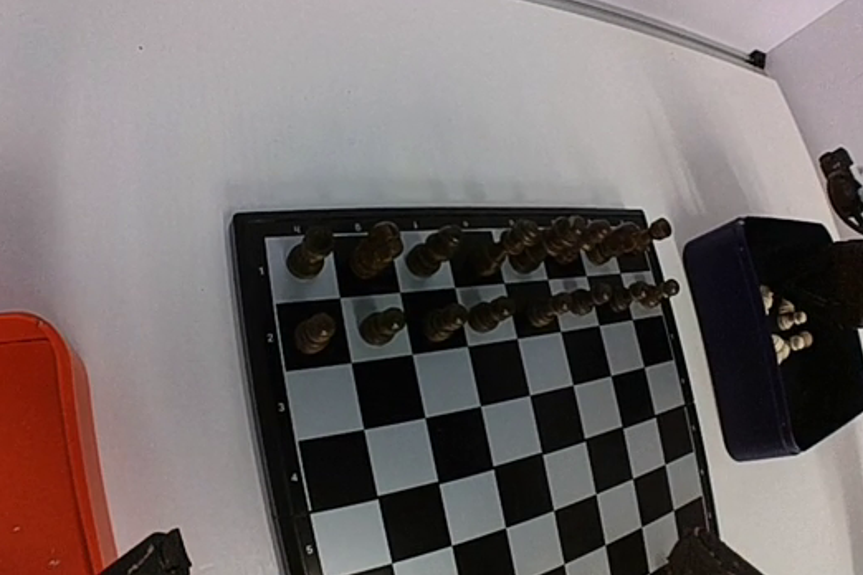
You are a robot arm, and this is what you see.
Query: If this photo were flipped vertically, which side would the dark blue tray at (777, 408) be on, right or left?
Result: right
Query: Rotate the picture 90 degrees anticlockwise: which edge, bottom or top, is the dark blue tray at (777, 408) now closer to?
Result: top
